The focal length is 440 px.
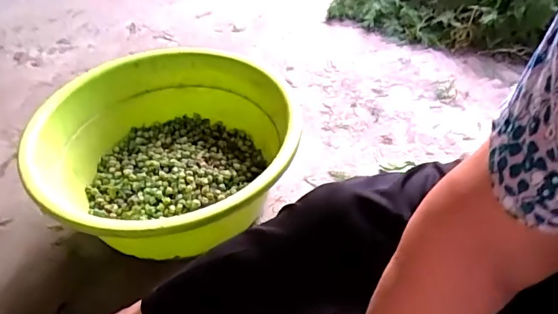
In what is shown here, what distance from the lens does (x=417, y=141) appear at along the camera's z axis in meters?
0.956

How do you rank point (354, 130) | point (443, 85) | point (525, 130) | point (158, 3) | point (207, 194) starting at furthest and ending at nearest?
point (158, 3)
point (443, 85)
point (354, 130)
point (207, 194)
point (525, 130)

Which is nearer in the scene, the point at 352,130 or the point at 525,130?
the point at 525,130

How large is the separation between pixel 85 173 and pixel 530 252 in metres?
0.760

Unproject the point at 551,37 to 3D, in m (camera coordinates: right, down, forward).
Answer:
(0.137, -0.060, 0.224)

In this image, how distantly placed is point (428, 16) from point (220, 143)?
76.1 cm

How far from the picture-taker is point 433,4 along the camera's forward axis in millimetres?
1257

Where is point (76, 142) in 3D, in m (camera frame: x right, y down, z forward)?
(-0.371, -0.026, 0.811)

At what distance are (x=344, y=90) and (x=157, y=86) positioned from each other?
0.450m

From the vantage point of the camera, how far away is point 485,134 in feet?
3.218

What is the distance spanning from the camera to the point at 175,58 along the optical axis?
0.882 m

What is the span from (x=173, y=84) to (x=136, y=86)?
0.073 m

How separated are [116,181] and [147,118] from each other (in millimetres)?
158

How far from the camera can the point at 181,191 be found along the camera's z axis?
77.6 centimetres

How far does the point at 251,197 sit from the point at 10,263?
460 mm

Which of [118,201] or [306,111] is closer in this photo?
[118,201]

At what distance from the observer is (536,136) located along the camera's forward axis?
22.4 centimetres

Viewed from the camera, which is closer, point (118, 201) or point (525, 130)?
point (525, 130)

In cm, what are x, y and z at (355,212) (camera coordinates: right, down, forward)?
(7.0, 5.1, 40.4)

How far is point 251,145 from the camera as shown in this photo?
2.920ft

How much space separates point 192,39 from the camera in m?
1.306

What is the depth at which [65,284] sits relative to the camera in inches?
28.29

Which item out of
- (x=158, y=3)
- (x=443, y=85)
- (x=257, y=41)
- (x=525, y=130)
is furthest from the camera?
(x=158, y=3)
